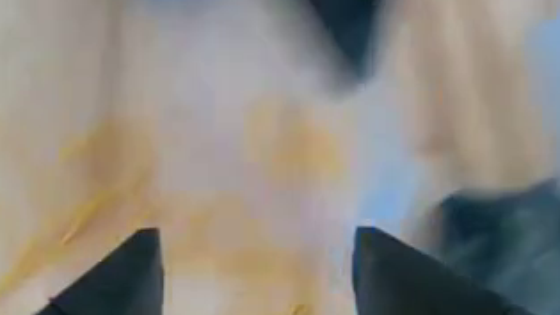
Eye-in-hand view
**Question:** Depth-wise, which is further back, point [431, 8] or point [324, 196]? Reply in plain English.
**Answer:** Point [431, 8] is more distant.

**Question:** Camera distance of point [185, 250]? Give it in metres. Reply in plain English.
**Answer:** About 0.298m from the camera.

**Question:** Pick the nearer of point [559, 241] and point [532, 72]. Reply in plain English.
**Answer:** Going with point [559, 241].

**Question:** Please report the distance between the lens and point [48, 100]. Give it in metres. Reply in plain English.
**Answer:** Maybe 0.300m.

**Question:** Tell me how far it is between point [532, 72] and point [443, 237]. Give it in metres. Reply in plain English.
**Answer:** Roughly 0.177m.

